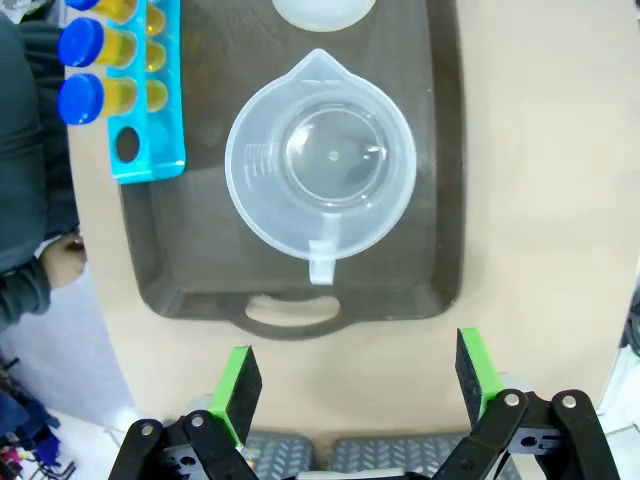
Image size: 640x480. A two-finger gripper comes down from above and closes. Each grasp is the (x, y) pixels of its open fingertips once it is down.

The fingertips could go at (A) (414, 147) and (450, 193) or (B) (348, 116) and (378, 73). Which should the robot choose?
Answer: B

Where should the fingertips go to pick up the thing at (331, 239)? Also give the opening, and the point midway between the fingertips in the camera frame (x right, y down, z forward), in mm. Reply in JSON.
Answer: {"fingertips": [[352, 201], [382, 244]], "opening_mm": 31, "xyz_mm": [26, -13, 209]}

